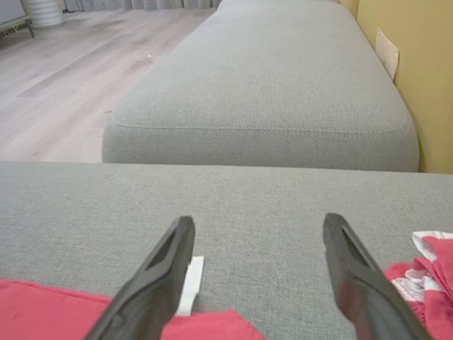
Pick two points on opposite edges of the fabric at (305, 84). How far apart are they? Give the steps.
Actual span ≈ 49.8 cm
Edges: (142, 80), (394, 87)
Apparent span = sqrt((394 - 142)^2 + (87 - 80)^2) = 252 px
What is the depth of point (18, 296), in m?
0.218
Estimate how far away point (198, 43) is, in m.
0.826
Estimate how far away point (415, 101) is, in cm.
59.7
